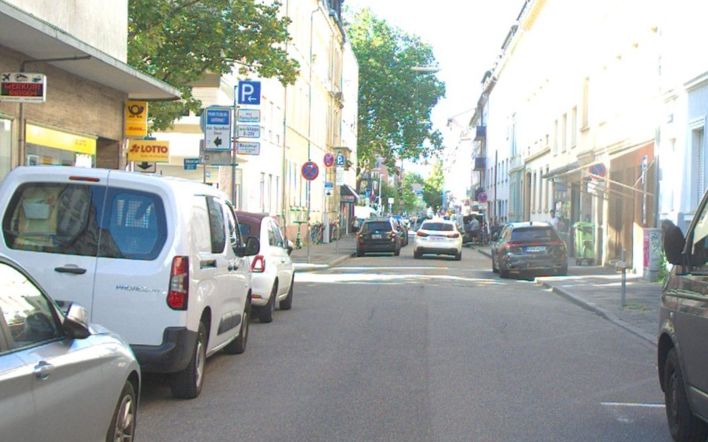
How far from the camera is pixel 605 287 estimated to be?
23.4 metres

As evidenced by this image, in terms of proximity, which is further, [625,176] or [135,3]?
[625,176]

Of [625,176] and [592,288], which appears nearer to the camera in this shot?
[592,288]

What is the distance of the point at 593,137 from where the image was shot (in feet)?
120

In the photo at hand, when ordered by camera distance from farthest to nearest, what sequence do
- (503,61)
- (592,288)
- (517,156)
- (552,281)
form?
(503,61)
(517,156)
(552,281)
(592,288)

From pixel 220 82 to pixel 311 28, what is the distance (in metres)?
21.6

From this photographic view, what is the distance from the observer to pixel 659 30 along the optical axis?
1045 inches

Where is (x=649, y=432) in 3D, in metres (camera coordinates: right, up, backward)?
(2.17, -1.49, -7.88)

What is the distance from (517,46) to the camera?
68993mm

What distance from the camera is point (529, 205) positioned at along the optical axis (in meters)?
60.6

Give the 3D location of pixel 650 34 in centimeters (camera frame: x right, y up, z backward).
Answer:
(782, 468, -2819)

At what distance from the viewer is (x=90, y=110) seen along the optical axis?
19.6 metres

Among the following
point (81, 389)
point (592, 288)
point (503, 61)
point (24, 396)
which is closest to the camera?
point (24, 396)

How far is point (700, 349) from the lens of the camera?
23.0ft

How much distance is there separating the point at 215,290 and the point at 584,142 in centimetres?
3059

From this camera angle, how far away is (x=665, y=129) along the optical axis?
2610cm

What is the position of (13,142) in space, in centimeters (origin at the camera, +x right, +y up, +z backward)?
(-485, 108, -1615)

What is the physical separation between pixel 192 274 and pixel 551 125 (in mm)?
41688

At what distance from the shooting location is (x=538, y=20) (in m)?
56.7

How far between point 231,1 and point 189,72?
2.51 metres

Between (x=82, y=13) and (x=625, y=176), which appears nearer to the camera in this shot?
(x=82, y=13)

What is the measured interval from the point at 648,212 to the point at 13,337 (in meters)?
26.3

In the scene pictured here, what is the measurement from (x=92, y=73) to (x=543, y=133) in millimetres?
36654
